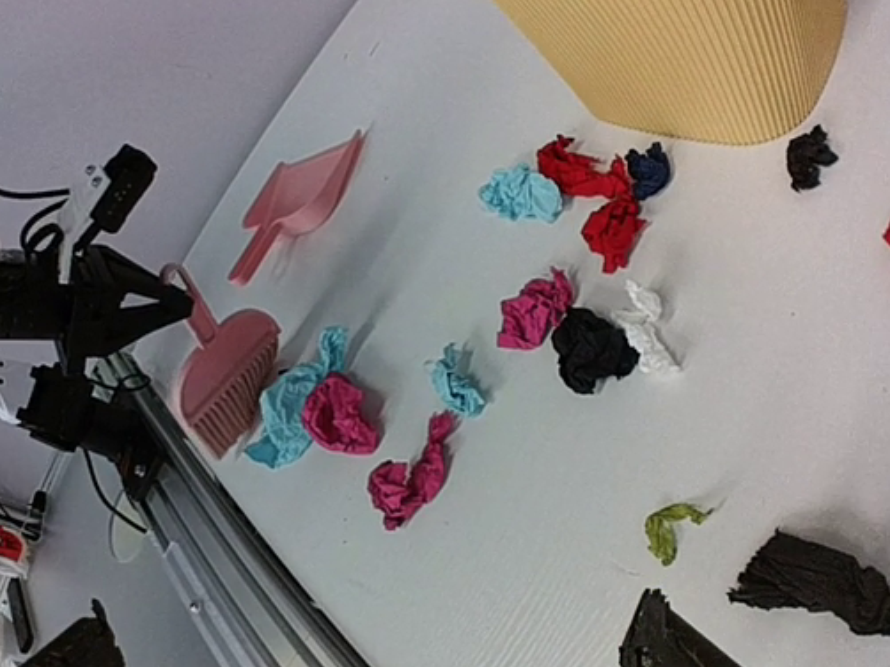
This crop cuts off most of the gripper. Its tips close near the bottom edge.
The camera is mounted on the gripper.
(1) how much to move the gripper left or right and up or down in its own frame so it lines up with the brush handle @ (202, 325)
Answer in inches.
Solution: Move 5.1 inches left and 4.1 inches down.
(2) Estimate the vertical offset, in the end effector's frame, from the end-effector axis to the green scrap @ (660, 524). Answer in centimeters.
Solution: You'd move 11.7 centimeters down.
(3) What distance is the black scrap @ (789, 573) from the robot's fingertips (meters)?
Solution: It measures 0.230 meters.
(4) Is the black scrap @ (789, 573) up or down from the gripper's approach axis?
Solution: Move the gripper down.
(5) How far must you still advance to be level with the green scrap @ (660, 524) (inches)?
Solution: The green scrap @ (660, 524): 5.9 inches.
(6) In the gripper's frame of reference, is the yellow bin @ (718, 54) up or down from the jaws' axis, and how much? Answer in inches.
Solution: The gripper should go 4.4 inches up.
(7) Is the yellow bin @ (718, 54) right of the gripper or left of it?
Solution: Right, I think.
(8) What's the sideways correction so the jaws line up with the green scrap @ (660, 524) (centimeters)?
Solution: 14.9 centimeters right or so.
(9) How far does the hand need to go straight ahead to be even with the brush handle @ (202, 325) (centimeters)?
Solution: 36.7 centimeters or so.
